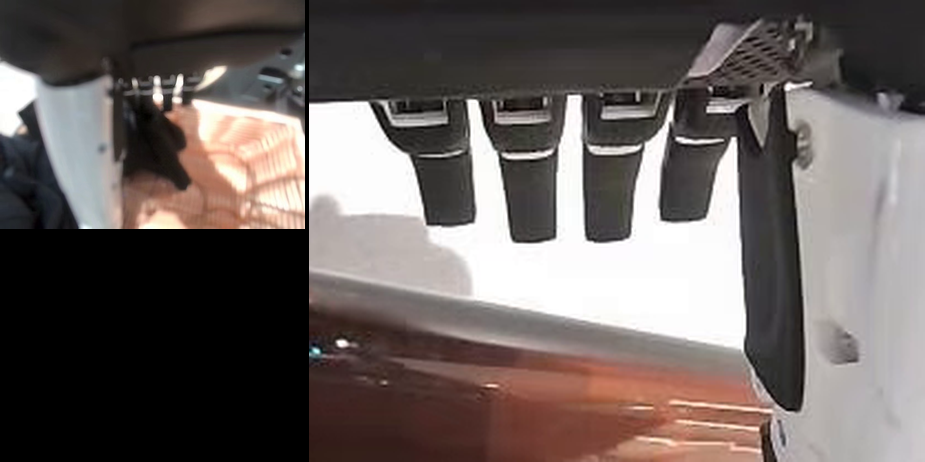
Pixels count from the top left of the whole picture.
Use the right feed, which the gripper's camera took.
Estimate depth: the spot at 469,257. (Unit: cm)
Approx. 49.2 cm.

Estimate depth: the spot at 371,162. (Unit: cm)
Approx. 47.8 cm.

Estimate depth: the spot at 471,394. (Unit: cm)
Approx. 23.4 cm.

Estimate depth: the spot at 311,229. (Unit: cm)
Approx. 44.9 cm.

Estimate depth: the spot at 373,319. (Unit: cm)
Approx. 20.7 cm.

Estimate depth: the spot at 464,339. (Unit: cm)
Approx. 21.9 cm.

